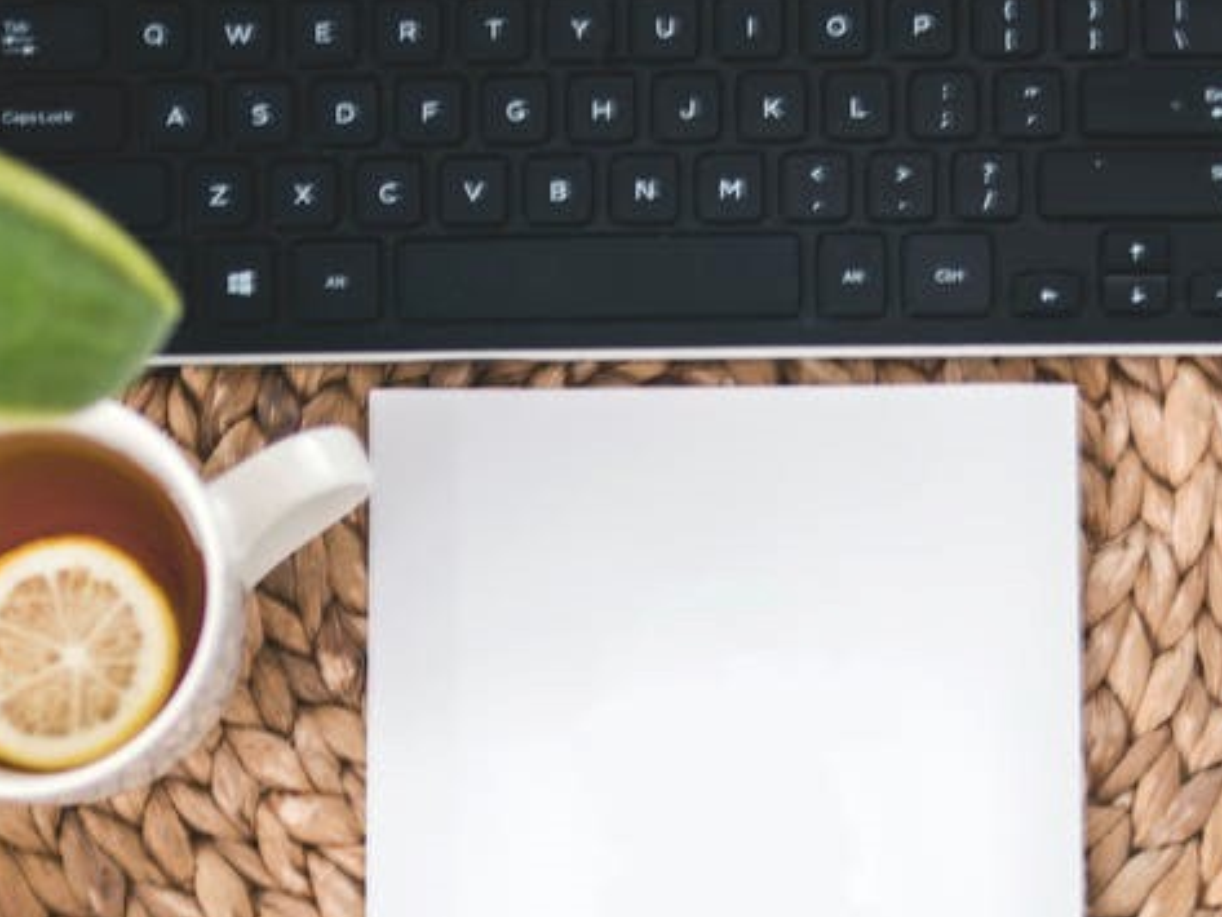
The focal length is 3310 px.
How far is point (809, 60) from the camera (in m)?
0.744
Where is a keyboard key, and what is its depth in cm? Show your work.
Position in the image: (598, 275)
Endpoints: (396, 280), (799, 275)
Apparent size = √((799 - 396)² + (280 - 275)²) = 403 px
Actual size ≈ 9.0 cm
Depth = focal length × actual size / apparent size = 3310 × 9.0 / 403 = 73.9 cm
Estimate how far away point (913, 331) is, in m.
0.741
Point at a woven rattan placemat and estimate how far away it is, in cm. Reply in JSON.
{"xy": [1181, 755], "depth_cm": 76.1}
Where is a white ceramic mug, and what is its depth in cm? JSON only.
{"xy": [213, 520], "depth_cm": 66.8}
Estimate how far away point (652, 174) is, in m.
0.742
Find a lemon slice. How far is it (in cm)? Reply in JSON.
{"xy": [58, 654], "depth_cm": 70.7}
